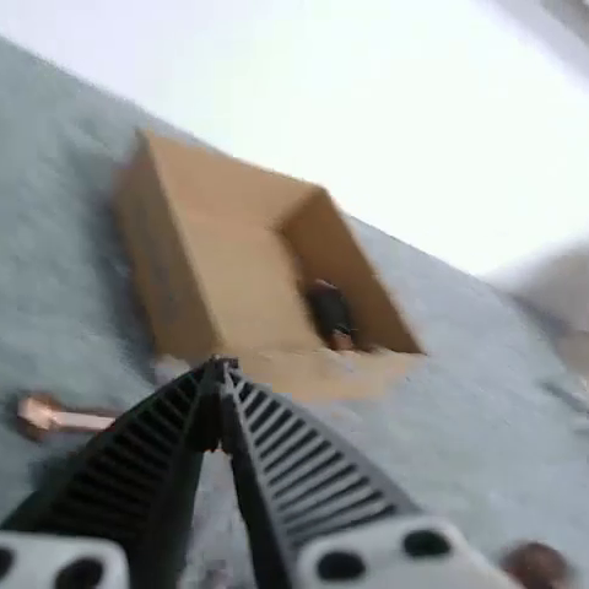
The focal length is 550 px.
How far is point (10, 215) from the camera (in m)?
0.281
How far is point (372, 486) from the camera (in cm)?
9.3
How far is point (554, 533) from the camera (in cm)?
36.8
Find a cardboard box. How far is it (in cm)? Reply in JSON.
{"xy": [223, 233], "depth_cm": 37.9}
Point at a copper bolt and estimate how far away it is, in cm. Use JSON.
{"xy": [41, 414], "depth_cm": 20.9}
